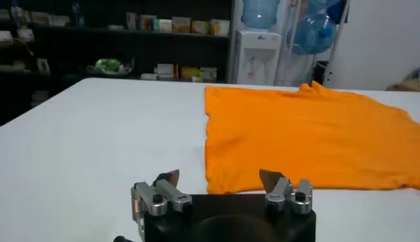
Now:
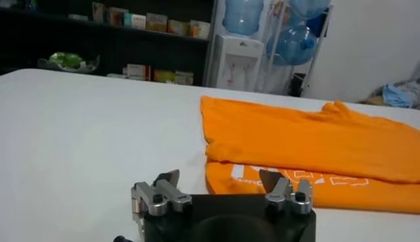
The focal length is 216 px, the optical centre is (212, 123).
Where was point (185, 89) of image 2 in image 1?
[199, 86]
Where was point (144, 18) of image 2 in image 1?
[170, 21]
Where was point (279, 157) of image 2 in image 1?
[256, 132]
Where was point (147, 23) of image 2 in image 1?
[173, 26]
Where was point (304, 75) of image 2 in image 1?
[326, 63]
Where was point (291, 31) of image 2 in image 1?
[309, 20]
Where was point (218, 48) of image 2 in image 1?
[238, 43]
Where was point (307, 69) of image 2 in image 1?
[328, 56]
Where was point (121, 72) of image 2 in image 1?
[153, 72]
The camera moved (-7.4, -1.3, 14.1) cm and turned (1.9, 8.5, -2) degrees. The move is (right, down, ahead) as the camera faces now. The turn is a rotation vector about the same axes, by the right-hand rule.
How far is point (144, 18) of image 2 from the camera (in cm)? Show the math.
In image 1: (170, 21)
Lens distortion: small
Without the rotation = (170, 21) rotated by (-1.9, -8.5, 2) degrees = (140, 24)
Disparity in y = 24 - 18 = 6 px, too small to triangulate
Depth by eye ~ 155.9 cm
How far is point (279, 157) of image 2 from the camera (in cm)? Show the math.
In image 1: (256, 132)
Lens distortion: small
Without the rotation = (256, 132) rotated by (-1.9, -8.5, 2) degrees = (223, 140)
Disparity in x = 223 - 279 = -56 px
Pixels from centre = 223 - 212 = 11 px
Depth = (focal length * move right - pixels from centre * move ahead) / disparity = (216 * (-7.4) - 11 * 14.1) / (-56) = (-1598.4 - 155.1) / (-56) = -1753.5 / (-56) = 31.3 cm
